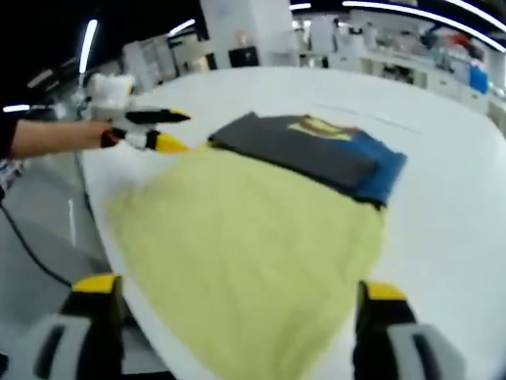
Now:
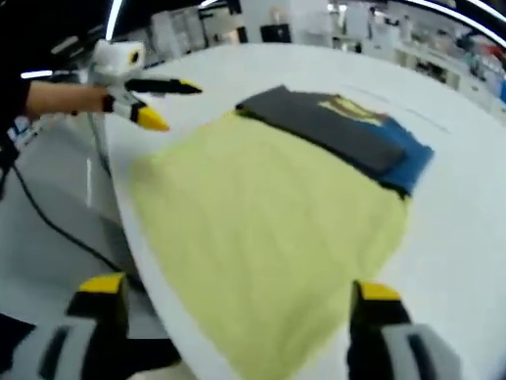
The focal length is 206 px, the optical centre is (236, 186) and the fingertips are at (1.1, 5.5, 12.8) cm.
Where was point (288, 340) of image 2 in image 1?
[282, 360]
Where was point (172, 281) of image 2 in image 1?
[163, 314]
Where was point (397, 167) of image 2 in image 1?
[370, 180]
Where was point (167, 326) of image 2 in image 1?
[162, 354]
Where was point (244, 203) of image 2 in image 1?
[223, 234]
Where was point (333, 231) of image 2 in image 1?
[311, 252]
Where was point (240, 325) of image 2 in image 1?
[232, 350]
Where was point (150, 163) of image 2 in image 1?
[131, 200]
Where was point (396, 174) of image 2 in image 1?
[370, 187]
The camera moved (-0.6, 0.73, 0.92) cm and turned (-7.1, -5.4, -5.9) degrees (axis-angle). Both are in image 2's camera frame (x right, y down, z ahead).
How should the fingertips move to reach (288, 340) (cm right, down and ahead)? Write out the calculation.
In image 1: (282, 360)
Lens distortion: too large to triangulate
Estimated depth: about 11.8 cm
Right of the camera: about 3.9 cm
Down from the camera: about 11.3 cm
From the fingertips = (right, down, depth) - fingertips = (3.9, 11.3, 11.8) - (1.1, 5.5, 12.8) = (2.8, 5.8, -1.0) cm
Between the fingers? no
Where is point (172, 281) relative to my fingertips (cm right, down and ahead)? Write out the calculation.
In image 1: (163, 314)
Lens distortion: too large to triangulate
Estimated depth: about 17.2 cm
Right of the camera: about -5.9 cm
Down from the camera: about 8.8 cm
From the fingertips = (right, down, depth) - fingertips = (-5.9, 8.8, 17.2) - (1.1, 5.5, 12.8) = (-7.0, 3.3, 4.4) cm
Between the fingers? no
